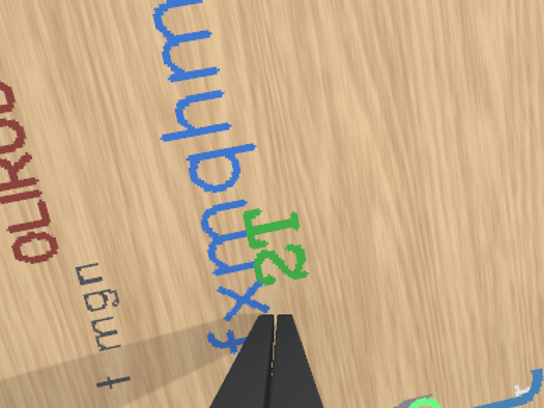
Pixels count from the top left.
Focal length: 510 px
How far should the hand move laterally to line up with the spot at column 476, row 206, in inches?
2.3 inches to the right
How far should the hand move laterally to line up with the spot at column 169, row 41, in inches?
1.0 inches to the left
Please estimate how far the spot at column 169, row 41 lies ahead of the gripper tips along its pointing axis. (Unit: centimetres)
About 1.3 centimetres
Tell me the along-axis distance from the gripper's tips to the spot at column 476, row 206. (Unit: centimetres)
About 1.3 centimetres
